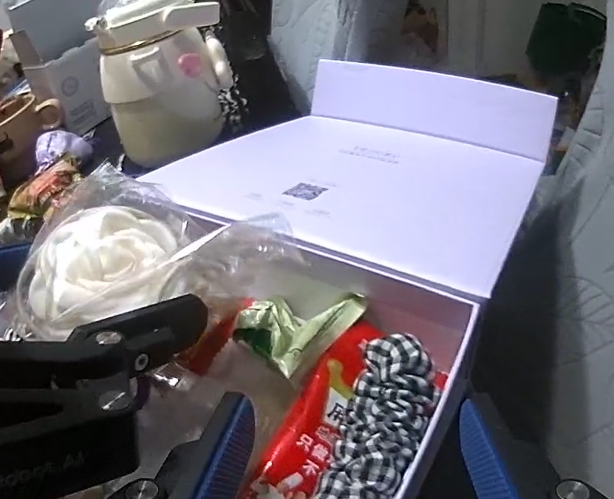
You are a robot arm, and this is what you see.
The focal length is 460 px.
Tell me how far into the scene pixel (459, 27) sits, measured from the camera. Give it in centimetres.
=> 167.8 cm
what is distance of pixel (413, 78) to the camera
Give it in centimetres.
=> 36.2 cm
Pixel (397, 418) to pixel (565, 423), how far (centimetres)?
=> 29.0 cm
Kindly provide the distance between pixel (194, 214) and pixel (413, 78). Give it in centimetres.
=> 23.1 cm
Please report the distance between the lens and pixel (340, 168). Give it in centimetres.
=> 28.1 cm
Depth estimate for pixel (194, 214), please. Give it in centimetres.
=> 23.7 cm
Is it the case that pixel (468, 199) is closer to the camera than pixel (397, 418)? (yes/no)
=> no
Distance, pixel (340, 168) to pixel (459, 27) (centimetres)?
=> 176.3 cm
